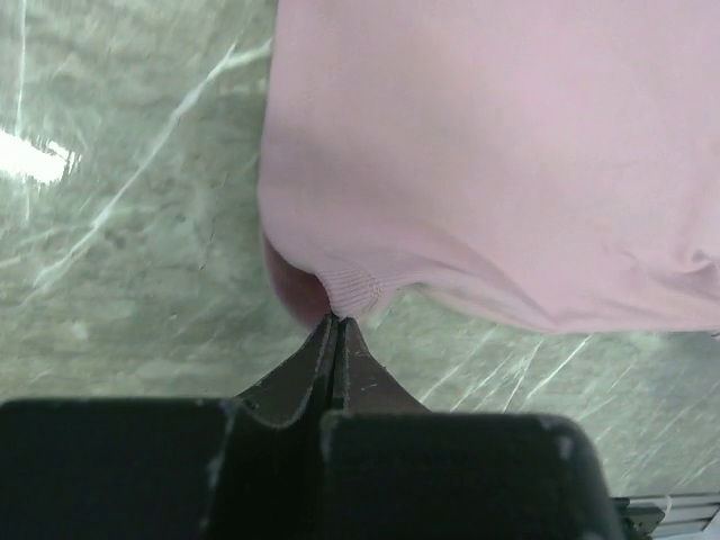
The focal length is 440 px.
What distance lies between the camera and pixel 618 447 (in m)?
0.410

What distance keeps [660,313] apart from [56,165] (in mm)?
365

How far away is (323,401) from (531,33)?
0.191 metres

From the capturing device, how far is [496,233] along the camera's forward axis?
0.233m

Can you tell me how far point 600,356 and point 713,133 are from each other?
0.165 m

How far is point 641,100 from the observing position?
0.236 meters

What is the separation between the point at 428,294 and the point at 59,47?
181 millimetres

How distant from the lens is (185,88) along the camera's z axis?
151mm

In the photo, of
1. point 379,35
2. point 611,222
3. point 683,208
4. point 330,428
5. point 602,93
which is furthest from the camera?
point 683,208

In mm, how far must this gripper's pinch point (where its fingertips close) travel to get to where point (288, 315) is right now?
63

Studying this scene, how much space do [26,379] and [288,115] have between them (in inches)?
5.74

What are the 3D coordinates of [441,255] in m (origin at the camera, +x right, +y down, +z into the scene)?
(0.042, -0.009, 0.221)

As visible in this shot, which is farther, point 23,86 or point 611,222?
point 611,222

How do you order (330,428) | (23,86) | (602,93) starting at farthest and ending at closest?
1. (602,93)
2. (23,86)
3. (330,428)

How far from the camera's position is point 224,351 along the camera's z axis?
201 mm

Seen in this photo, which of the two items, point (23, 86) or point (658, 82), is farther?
point (658, 82)

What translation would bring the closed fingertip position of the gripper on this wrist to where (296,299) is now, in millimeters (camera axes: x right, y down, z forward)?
(-22, -6, 47)

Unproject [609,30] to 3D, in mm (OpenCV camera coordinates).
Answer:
(121, -116, 209)

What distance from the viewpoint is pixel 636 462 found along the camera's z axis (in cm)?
44.2

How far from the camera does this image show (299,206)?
0.604 ft

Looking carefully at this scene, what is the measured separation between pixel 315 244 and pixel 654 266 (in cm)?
24.3

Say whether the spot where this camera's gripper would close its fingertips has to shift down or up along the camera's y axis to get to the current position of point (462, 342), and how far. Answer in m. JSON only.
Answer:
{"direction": "down", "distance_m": 0.024}

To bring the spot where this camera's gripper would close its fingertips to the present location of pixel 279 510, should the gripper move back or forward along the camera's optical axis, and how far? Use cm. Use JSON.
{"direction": "back", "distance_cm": 9.2}

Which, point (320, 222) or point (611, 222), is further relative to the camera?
point (611, 222)

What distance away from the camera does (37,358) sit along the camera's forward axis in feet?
0.556

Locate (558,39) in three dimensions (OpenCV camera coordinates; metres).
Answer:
(0.092, -0.107, 0.200)

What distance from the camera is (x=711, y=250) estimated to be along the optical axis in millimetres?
312
